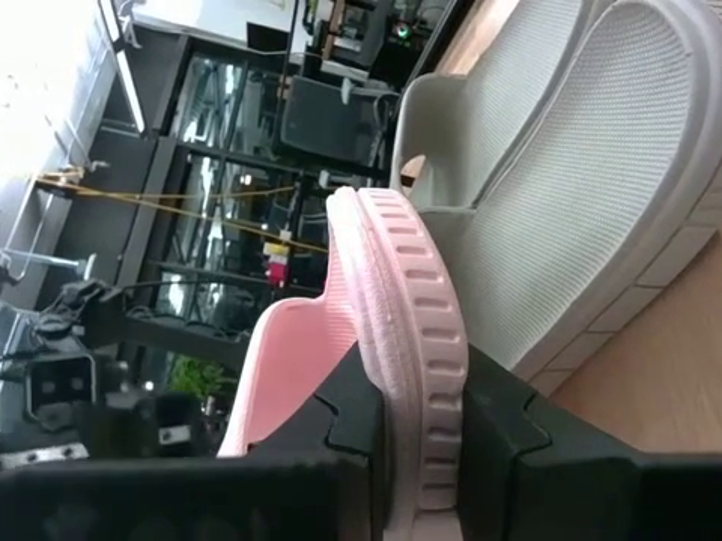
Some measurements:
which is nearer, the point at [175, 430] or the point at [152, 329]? the point at [175, 430]
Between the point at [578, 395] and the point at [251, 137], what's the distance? about 4631 millimeters
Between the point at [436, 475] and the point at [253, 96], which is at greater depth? the point at [253, 96]
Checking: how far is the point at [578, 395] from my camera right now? about 185 millimeters
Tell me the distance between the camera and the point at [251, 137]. about 4504 millimeters
